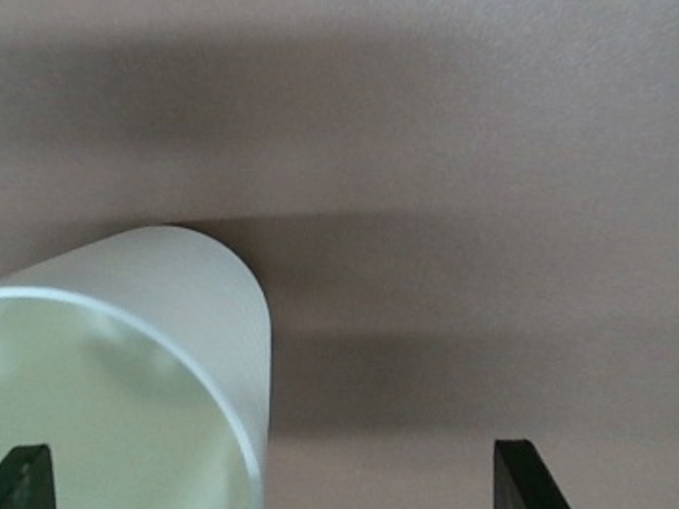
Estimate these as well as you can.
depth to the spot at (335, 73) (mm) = 184
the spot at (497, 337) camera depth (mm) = 201
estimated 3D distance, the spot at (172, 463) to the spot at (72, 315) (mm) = 48
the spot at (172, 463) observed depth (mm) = 188
